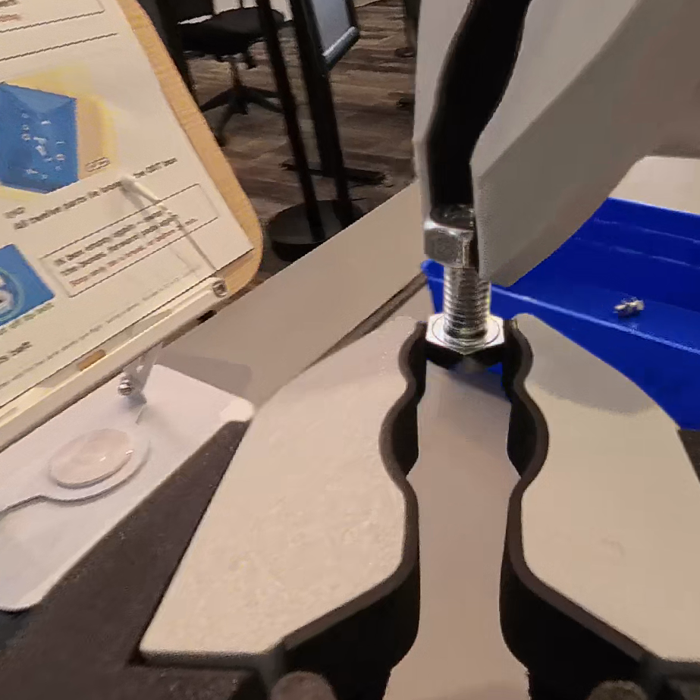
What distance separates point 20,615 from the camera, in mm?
roughly 451 millimeters
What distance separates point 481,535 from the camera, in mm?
roughly 423 millimeters
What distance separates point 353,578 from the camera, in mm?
roughly 72 millimeters
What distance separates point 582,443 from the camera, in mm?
roughly 86 millimeters
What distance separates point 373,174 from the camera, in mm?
roughly 2769 millimeters
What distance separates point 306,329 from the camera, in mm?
roughly 669 millimeters
